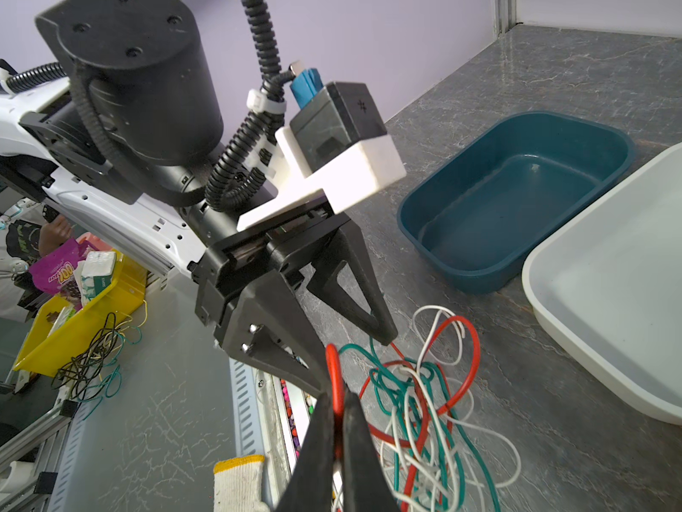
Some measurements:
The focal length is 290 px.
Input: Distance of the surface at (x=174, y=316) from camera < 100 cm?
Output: Yes.
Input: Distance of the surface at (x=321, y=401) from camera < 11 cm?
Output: Yes.
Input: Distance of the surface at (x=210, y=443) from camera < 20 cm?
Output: No.
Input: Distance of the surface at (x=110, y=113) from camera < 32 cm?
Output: Yes.
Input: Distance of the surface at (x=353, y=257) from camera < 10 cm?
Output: No.
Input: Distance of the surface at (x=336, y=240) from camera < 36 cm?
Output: Yes.
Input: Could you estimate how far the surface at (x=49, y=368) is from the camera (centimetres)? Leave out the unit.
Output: 65
